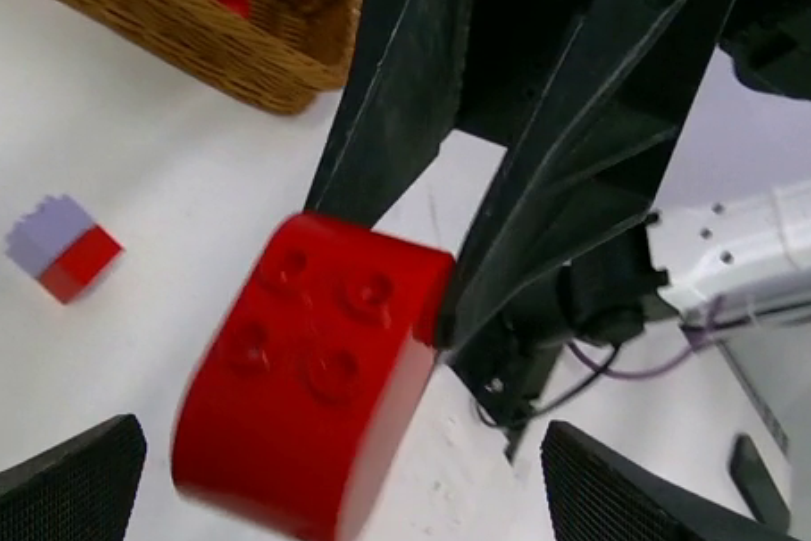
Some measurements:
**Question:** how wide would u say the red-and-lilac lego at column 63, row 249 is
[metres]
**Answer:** about 0.043 metres

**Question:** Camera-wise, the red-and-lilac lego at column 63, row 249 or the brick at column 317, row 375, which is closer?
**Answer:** the brick

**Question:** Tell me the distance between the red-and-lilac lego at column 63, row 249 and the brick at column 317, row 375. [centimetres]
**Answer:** about 26.5 centimetres

